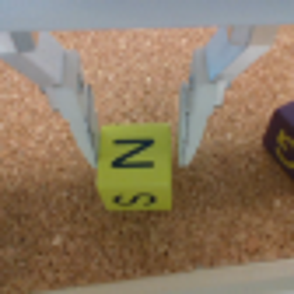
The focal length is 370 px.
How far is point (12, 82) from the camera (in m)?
0.25
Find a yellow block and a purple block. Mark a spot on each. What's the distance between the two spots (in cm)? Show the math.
Yellow block: at (138, 169), depth: about 17.2 cm
Purple block: at (281, 134), depth: about 18.9 cm
Offset in the image plane: about 7.5 cm
Depth offset = 18.9 - 17.2 = 1.7 cm
Total distance = sqrt(offset in the image plane^2 + depth offset^2) = sqrt(7.5^2 + 1.7^2) = 7.7 cm
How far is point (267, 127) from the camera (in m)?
0.20
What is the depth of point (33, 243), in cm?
19.3
